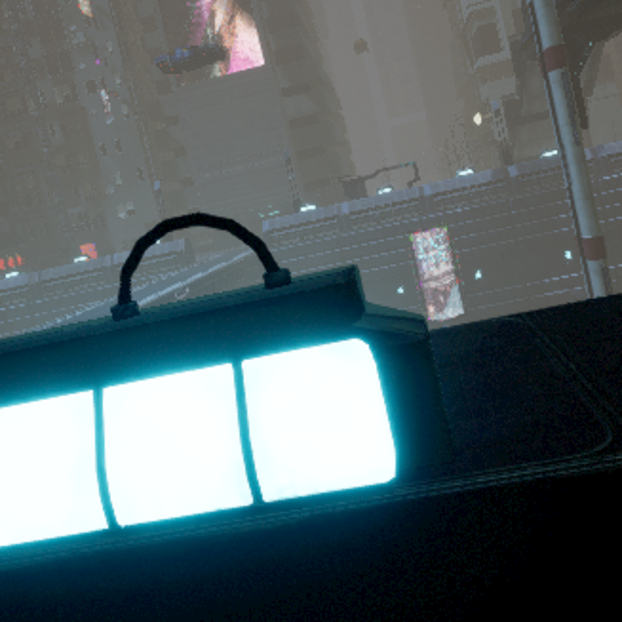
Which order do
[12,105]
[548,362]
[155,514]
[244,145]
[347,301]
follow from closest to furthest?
1. [347,301]
2. [155,514]
3. [548,362]
4. [244,145]
5. [12,105]

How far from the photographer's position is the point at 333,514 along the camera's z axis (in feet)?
3.96

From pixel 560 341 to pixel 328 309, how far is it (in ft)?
3.27

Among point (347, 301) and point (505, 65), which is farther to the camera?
point (505, 65)

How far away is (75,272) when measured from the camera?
153 feet

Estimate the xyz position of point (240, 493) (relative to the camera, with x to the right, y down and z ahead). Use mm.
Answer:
(-124, 321, 1165)

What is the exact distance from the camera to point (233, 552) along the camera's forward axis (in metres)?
1.26

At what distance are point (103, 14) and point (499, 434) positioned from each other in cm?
6277

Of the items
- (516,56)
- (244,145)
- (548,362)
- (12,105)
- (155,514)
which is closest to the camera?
(155,514)

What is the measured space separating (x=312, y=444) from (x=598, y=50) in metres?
43.8

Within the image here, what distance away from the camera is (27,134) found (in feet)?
189

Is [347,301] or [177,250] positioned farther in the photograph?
[177,250]

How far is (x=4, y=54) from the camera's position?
56.3 m

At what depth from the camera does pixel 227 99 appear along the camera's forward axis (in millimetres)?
52579

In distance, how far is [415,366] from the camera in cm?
113

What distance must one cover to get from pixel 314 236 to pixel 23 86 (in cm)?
3241

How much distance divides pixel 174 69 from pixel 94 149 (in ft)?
87.0

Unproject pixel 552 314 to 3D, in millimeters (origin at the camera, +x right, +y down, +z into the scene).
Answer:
(849, 5, 2116)

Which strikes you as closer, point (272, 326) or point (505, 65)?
point (272, 326)

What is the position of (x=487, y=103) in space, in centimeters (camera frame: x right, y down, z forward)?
(1826, -2141, 5950)

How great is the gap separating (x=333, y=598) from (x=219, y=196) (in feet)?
181

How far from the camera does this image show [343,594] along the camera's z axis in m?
1.24

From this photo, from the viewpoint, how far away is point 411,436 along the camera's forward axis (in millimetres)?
1160
